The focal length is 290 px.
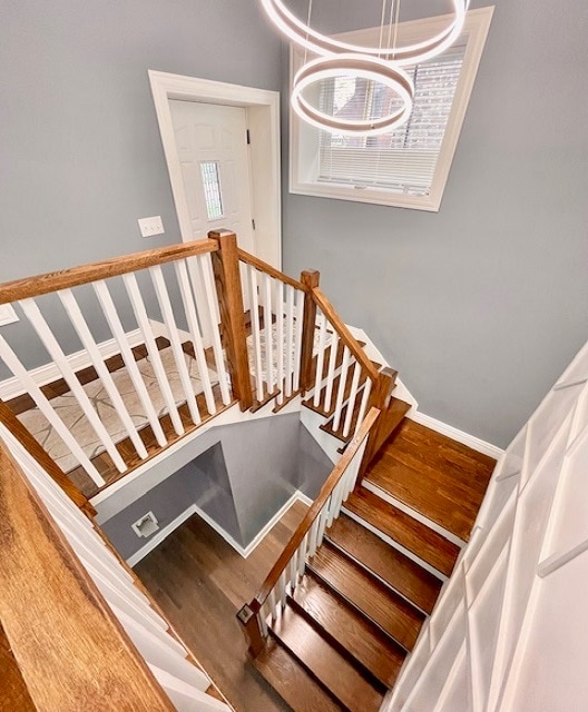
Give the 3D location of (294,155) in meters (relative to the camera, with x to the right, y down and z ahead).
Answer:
(0.00, -1.73, 2.53)

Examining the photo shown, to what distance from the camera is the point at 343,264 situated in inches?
106

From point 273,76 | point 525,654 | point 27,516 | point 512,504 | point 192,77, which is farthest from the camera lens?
point 273,76

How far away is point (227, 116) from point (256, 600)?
3297 mm

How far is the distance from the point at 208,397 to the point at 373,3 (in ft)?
8.64

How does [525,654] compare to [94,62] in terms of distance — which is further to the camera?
[94,62]

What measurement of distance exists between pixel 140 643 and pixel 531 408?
2.58 metres

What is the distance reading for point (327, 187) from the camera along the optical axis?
2.47 meters

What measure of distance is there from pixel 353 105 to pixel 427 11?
61 centimetres

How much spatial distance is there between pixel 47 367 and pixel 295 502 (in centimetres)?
258

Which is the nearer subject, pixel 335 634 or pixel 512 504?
pixel 512 504

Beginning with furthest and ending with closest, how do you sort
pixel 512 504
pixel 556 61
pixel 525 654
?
pixel 556 61 → pixel 512 504 → pixel 525 654

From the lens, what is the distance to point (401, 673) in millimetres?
1466

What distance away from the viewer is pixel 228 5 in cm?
193

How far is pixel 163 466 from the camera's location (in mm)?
1589

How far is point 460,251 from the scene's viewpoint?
81.5 inches

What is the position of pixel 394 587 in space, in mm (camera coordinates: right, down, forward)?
(617, 1422, 1806)

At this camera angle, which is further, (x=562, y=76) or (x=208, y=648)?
(x=208, y=648)

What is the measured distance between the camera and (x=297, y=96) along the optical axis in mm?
1236

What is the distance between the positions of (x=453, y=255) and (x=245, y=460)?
213 cm

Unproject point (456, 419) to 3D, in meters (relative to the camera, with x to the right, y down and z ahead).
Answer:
(1.39, 0.55, 2.53)

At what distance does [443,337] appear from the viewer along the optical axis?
7.78 ft

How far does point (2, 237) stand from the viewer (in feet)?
5.18
